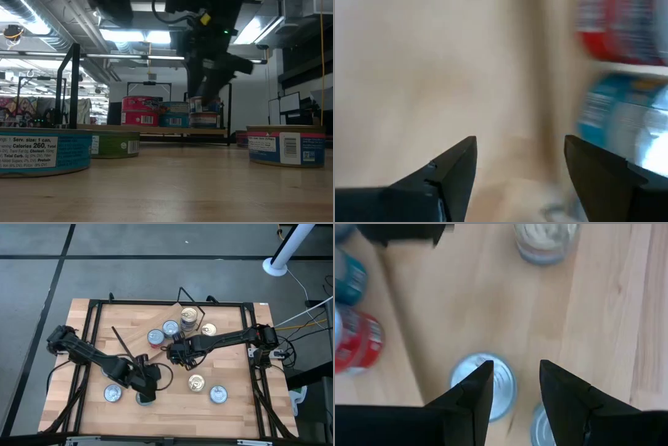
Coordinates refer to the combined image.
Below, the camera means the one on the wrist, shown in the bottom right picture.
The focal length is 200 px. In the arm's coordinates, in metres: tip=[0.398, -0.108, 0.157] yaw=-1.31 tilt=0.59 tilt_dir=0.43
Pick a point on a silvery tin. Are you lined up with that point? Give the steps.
Silvery tin: pixel (503, 387)
Where the gripper would land: (518, 378)
Error right in the image ~ -0.017 m
Error up in the image ~ -0.010 m
Image right, in the arm's axes = (cos(yaw), sin(yaw)) = (cos(-1.31), sin(-1.31)) = (0.258, -0.966)
Image up, in the arm's axes = (-sin(yaw), cos(yaw)) = (0.966, 0.258)
Move = error right * image right + error up * image up = -0.017 * (0.258, -0.966) + (-0.010) * (0.966, 0.258) = (-0.014, 0.014) m
Goal = tip + move = (0.398, -0.108) + (-0.014, 0.014) = (0.384, -0.094) m
Distance to move = sqrt((-0.014)**2 + 0.014**2) = 0.01980 m
Lined up (within 0.02 m)? 0.01980 < 0.02, so yes
